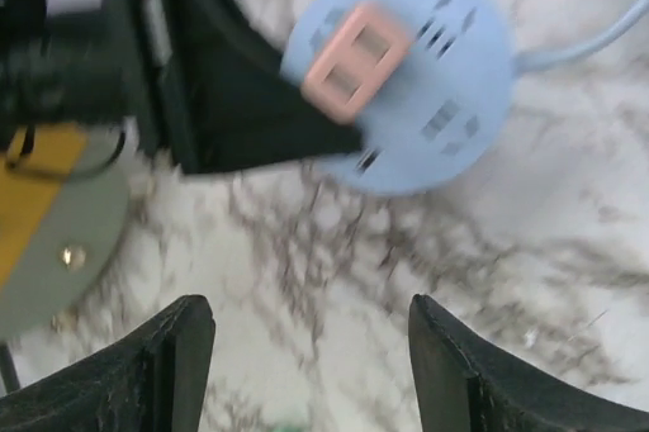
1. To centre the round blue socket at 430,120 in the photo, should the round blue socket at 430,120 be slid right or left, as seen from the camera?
left
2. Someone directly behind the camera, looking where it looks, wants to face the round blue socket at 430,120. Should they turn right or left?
right
